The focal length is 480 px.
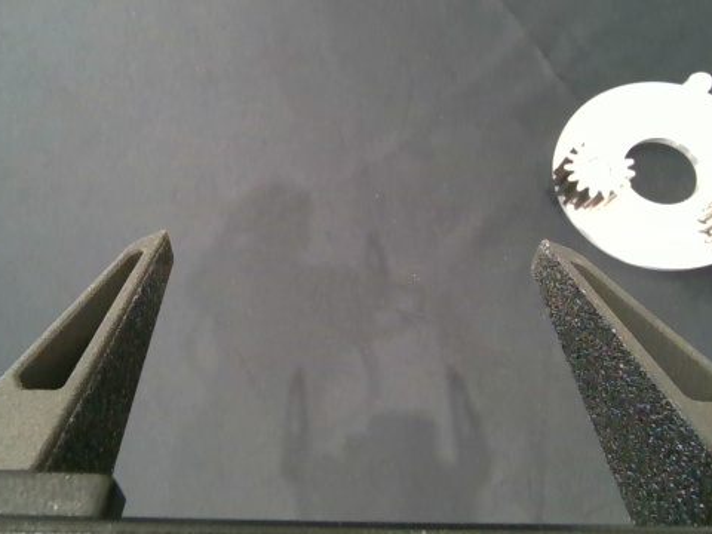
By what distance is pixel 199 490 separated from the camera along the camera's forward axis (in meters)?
0.31

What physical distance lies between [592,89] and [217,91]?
0.947ft

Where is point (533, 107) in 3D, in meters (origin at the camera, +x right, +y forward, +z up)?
(0.131, 0.371, 0.119)

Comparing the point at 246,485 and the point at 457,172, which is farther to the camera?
the point at 457,172

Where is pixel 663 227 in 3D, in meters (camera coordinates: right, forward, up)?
(0.204, 0.338, 0.026)

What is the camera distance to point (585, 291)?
0.11m

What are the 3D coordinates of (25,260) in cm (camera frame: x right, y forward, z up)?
(-25.6, 34.9, 0.5)

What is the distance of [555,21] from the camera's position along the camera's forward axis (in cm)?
38.9

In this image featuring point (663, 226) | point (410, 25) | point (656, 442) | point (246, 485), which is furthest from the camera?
point (410, 25)

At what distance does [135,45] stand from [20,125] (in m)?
0.12

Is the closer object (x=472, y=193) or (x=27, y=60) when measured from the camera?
(x=472, y=193)

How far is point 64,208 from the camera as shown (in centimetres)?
36.0

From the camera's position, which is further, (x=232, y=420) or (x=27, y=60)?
(x=27, y=60)

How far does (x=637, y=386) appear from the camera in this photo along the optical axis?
0.09 metres

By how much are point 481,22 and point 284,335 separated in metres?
0.29

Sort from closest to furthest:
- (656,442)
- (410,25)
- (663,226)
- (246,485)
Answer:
(656,442), (246,485), (663,226), (410,25)

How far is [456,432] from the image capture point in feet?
1.04

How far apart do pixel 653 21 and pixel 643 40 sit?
1.9 centimetres

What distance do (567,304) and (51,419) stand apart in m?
0.10

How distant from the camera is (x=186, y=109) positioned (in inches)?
14.91

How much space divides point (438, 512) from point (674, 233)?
0.784 ft

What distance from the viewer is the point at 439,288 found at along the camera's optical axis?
33.9 cm

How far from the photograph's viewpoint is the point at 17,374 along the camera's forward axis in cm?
7.3
